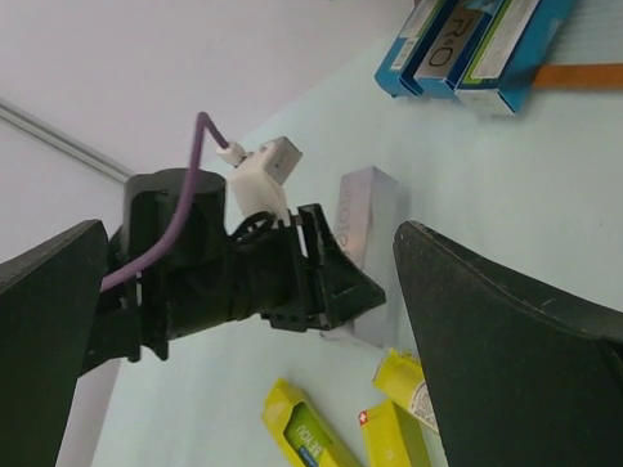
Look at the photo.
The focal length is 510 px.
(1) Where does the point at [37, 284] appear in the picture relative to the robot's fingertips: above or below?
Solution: below
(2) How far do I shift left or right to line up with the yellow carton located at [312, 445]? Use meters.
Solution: right by 0.055m
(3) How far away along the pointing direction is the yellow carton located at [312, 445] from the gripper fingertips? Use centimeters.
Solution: 1.4cm
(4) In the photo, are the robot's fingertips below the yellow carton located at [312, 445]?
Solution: no
